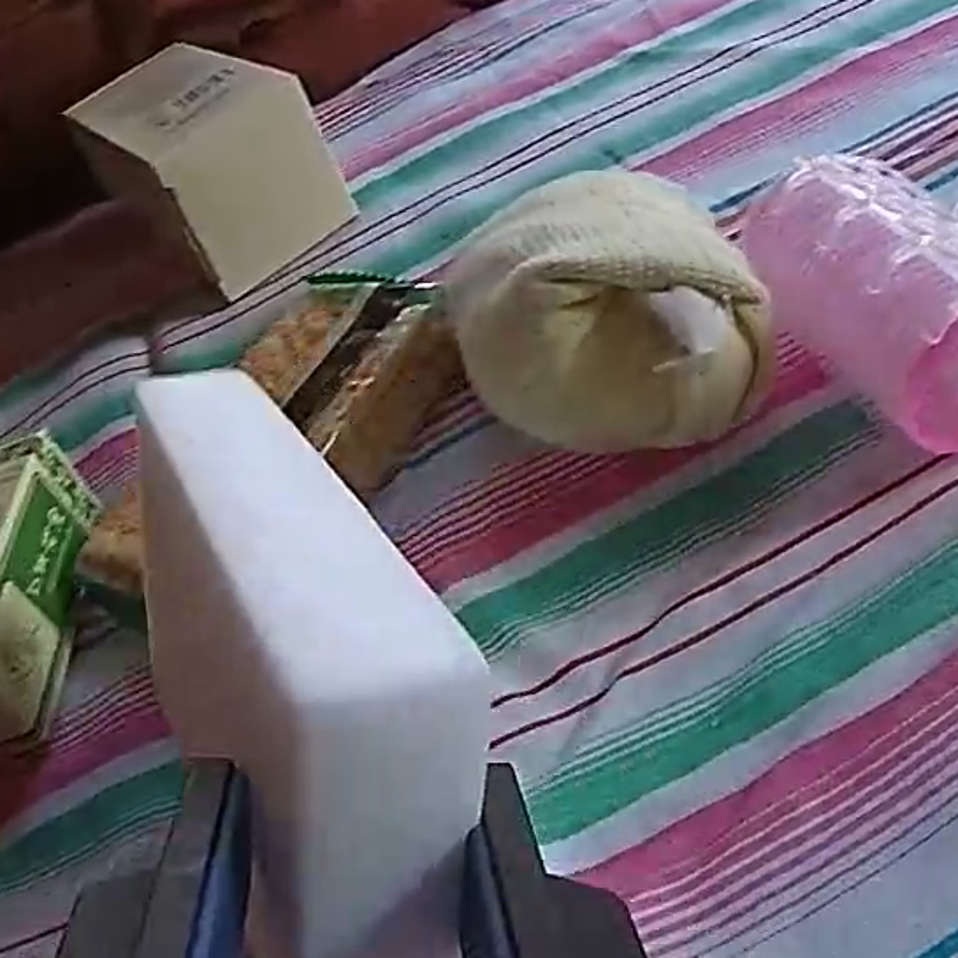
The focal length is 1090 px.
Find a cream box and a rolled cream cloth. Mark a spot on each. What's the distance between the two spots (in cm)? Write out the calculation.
Cream box: pixel (222, 188), depth ≈ 28.4 cm
Rolled cream cloth: pixel (609, 312), depth ≈ 17.7 cm
Offset across the image ≈ 9.4 cm
Depth offset = 28.4 − 17.7 = 10.7 cm
Total distance = √(offset across the image² + depth offset²) = √(9.4² + 10.7²) = 14.2 cm
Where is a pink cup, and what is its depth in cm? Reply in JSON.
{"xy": [925, 303], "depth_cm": 15.1}
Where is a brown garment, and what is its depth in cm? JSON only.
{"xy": [143, 13], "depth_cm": 33.7}
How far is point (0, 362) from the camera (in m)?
0.34
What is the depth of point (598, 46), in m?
0.33
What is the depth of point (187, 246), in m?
0.30
